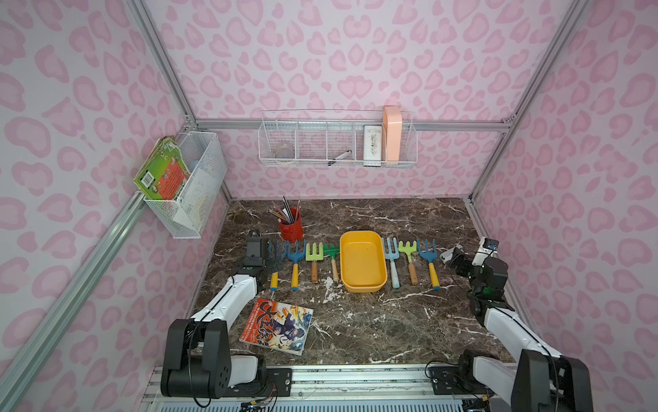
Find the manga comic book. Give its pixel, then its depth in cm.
(277, 325), 84.6 cm
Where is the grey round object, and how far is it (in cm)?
(284, 151), 99.0 cm
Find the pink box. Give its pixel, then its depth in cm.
(392, 115), 83.5 cm
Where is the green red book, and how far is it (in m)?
(163, 173), 0.737 m
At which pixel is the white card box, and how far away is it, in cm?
(372, 135), 93.5 cm
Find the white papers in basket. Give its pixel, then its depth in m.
(192, 211), 0.837 m
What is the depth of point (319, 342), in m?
0.825
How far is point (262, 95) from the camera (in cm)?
90.8
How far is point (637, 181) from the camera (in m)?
0.603
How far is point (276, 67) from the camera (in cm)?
84.7
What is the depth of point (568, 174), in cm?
77.6
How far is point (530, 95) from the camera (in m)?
0.875
